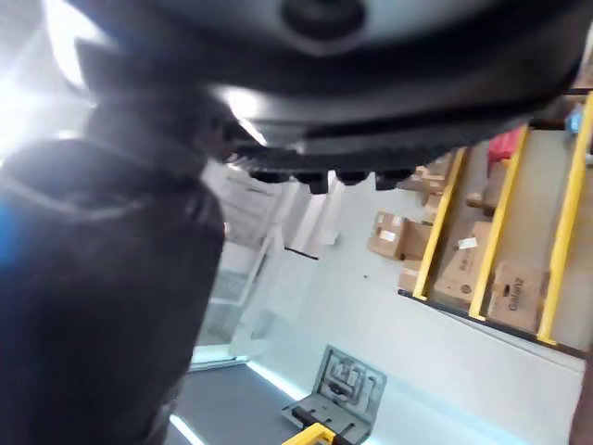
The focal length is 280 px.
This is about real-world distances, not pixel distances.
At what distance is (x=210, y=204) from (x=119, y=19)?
1.40 inches

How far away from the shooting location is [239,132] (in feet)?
0.221

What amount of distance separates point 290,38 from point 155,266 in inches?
1.85

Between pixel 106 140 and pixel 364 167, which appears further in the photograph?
pixel 364 167

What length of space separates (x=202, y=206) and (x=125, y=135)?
0.063 ft

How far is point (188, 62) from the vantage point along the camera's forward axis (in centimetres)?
4.5

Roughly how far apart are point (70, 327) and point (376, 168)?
86 millimetres

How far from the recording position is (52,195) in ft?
0.150

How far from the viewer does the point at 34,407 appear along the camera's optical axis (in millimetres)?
45

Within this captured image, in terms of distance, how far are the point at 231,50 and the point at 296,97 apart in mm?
13

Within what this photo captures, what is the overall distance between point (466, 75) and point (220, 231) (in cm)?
5.8

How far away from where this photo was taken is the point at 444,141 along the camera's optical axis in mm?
58

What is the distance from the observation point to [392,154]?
0.070m

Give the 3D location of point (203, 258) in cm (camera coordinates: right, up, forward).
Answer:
(-2.3, -0.7, 6.4)

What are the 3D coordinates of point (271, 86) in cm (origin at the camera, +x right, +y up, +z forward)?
(-0.5, 2.4, 4.9)

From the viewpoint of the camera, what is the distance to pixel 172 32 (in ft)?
0.136

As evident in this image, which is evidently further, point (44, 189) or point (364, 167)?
point (364, 167)

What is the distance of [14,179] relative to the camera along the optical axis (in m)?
0.044

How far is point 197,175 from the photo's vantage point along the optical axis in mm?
62

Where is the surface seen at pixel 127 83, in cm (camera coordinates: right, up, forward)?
(-3.0, 2.4, 4.7)
